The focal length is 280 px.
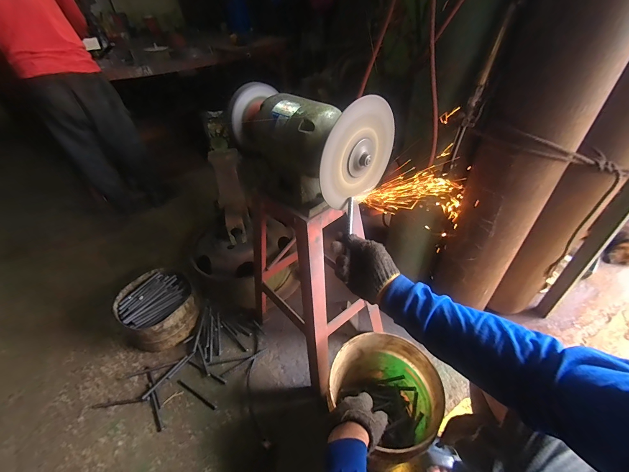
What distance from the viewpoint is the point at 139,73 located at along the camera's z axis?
6.055 ft

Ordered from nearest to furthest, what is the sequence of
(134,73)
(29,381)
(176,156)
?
(29,381)
(134,73)
(176,156)

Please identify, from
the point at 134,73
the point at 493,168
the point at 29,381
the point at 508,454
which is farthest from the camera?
the point at 134,73

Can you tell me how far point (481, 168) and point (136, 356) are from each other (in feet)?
4.685

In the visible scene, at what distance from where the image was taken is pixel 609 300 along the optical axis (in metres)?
1.269

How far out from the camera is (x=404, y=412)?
2.994 ft

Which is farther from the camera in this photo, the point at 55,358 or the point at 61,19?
the point at 61,19

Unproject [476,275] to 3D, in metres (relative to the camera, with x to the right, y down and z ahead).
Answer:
(0.571, 0.137, 0.984)

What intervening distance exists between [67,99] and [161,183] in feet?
2.124

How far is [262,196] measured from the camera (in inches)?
29.77

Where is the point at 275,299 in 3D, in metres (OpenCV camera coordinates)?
(-0.136, 0.221, 0.972)

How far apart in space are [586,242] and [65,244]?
260.4 cm

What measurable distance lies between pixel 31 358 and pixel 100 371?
1.156ft

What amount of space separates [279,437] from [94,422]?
25.15 inches

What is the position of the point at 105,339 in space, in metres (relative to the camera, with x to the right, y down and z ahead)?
(-0.909, 0.449, 1.220)

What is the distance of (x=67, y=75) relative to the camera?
56.78 inches

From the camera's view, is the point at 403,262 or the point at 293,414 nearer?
the point at 293,414

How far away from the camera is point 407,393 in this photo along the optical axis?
921 mm

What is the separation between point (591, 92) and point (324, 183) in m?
0.622

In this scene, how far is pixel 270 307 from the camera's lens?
1215 mm

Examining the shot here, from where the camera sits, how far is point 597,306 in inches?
49.20

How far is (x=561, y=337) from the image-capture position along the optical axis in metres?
1.145

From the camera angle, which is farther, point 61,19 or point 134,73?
point 134,73
